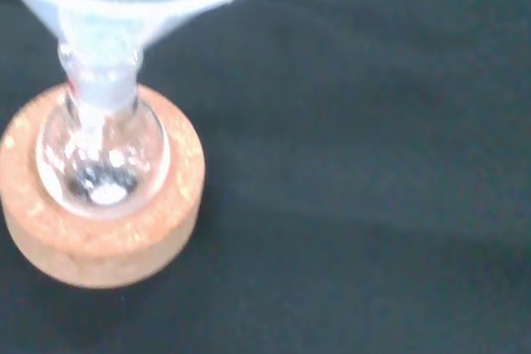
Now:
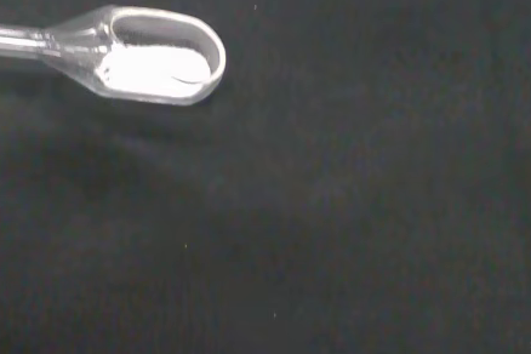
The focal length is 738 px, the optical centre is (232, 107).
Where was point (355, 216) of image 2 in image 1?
[467, 65]
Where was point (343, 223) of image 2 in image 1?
[459, 68]
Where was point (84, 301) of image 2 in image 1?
[288, 94]
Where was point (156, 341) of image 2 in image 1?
[340, 121]
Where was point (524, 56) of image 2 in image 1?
out of view
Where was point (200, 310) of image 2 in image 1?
[367, 107]
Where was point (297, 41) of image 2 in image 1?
out of view
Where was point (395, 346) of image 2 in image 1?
[498, 141]
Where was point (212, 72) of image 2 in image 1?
out of view
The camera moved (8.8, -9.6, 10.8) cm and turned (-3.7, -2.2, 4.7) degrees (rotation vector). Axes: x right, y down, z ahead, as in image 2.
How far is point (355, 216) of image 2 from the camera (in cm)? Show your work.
In image 1: (467, 65)
Lens distortion: small
With the camera's turn undone = (467, 65) rotated by (3.7, 2.2, -4.7) degrees = (494, -5)
Parallax in y = -5 - 216 = -221 px
Pixels from centre = -5 - 107 = -112 px
Depth = (focal length × move down - pixels from centre × move ahead) / parallax = (738 × (-9.6) - (-112) × 10.8) / (-221) = (-7084.8 - (-1209.6)) / (-221) = -5875.2 / (-221) = 26.6 cm
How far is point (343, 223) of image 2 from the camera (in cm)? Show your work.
In image 1: (459, 68)
Lens distortion: small
With the camera's turn undone = (459, 68) rotated by (3.7, 2.2, -4.7) degrees = (486, -1)
Parallax in y = -1 - 223 = -224 px
Pixels from centre = -1 - 107 = -108 px
Depth = (focal length × move down - pixels from centre × move ahead) / parallax = (738 × (-9.6) - (-108) × 10.8) / (-224) = (-7084.8 - (-1166.4)) / (-224) = -5918.4 / (-224) = 26.4 cm
